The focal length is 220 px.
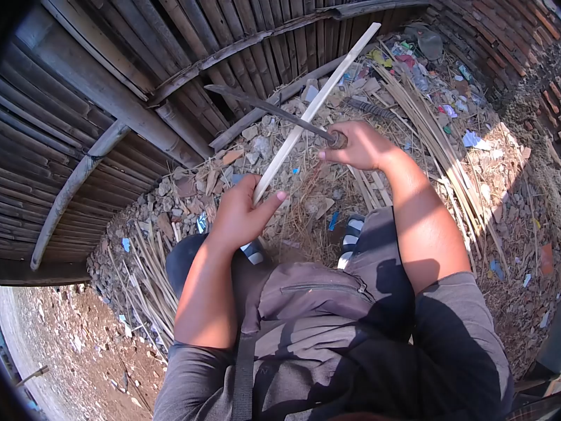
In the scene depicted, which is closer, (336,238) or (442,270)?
(442,270)

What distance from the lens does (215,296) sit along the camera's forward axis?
0.298 meters

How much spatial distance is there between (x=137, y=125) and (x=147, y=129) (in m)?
0.041

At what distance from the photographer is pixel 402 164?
282 mm

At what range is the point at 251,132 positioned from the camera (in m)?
0.761

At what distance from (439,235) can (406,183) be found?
0.301ft

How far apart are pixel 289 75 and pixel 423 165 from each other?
0.635m

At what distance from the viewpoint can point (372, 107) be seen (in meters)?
0.714

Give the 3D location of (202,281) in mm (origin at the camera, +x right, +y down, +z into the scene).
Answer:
(-117, 105, 294)

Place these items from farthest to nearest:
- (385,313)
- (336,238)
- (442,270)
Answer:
(336,238) > (385,313) > (442,270)

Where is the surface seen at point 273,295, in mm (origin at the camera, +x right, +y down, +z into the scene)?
(-12, 133, 320)

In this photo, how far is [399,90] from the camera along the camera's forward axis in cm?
73.9

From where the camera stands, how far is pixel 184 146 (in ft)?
2.156

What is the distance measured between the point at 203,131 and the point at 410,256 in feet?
2.378

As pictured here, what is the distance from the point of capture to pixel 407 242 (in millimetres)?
287

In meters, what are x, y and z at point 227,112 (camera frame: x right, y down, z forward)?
(-0.214, -0.382, 0.769)

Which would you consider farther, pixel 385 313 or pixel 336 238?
pixel 336 238

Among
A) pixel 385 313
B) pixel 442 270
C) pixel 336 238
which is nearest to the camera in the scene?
pixel 442 270

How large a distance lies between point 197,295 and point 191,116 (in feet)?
1.859

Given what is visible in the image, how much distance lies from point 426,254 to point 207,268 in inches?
12.66

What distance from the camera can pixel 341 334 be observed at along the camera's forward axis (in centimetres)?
29.0

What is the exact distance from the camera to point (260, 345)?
34.0 cm
